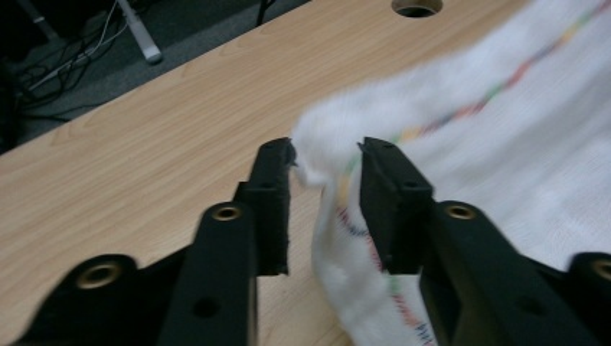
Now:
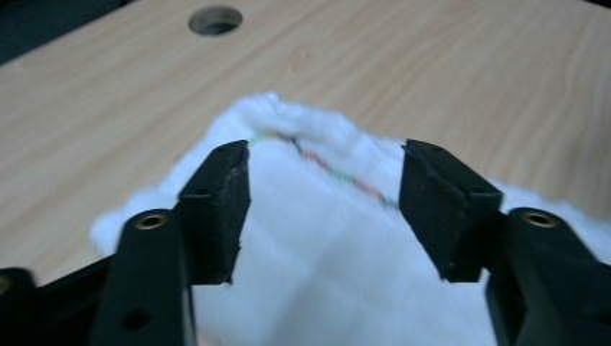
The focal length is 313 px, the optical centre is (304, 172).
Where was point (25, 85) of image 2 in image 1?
[266, 47]
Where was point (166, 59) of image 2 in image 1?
[377, 34]
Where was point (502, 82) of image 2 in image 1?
out of view
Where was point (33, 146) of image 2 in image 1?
[281, 92]
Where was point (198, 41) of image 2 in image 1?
[403, 20]
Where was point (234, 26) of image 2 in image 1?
[432, 10]
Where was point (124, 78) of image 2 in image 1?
[344, 47]
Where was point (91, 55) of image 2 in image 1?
[312, 27]
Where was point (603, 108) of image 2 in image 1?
out of view
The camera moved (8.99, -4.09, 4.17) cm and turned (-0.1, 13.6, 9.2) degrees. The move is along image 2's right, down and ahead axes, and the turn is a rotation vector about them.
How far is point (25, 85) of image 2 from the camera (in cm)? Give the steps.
Match in image 1: (266, 47)
Lens distortion: small
With the camera's turn undone = (266, 47) rotated by (0.1, -13.6, -9.2) degrees = (165, 52)
Disparity in x = 165 - 25 = 140 px
Pixels from centre = 165 - 304 = -139 px
Depth = (focal length * move right - pixels from centre * move ahead) / disparity = (313 * 8.99 - (-139) * 4.17) / 140 = (2813.87 - (-579.63)) / 140 = 3393.5 / 140 = 24.2 cm
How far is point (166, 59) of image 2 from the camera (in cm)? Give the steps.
Match in image 1: (377, 34)
Lens distortion: small
With the camera's turn undone = (377, 34) rotated by (0.1, -13.6, -9.2) degrees = (279, 32)
Disparity in x = 279 - 166 = 113 px
Pixels from centre = 279 - 304 = -25 px
Depth = (focal length * move right - pixels from centre * move ahead) / disparity = (313 * 8.99 - (-25) * 4.17) / 113 = (2813.87 - (-104.25)) / 113 = 2918.12 / 113 = 25.8 cm
